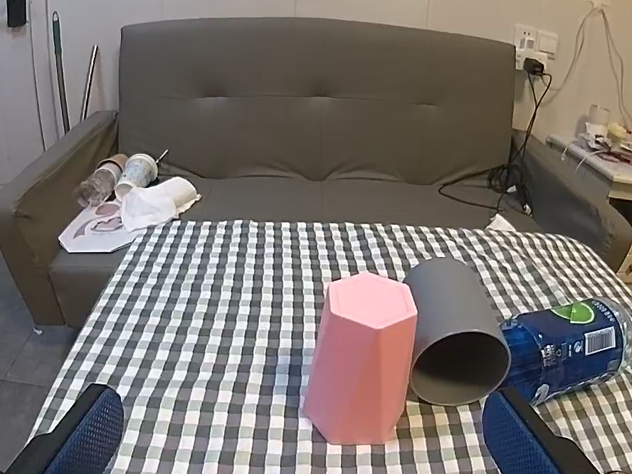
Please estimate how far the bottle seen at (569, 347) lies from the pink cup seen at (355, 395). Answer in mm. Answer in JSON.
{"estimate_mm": 154}

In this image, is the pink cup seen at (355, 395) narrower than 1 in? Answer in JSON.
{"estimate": false}

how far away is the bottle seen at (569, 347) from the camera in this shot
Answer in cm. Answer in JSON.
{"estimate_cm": 25.7}

